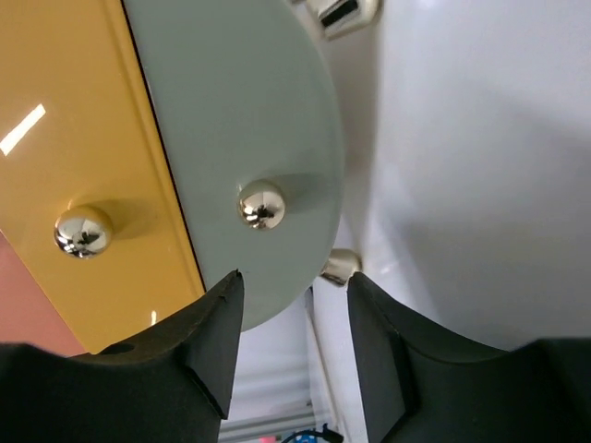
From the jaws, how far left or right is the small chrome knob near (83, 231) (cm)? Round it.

9 left

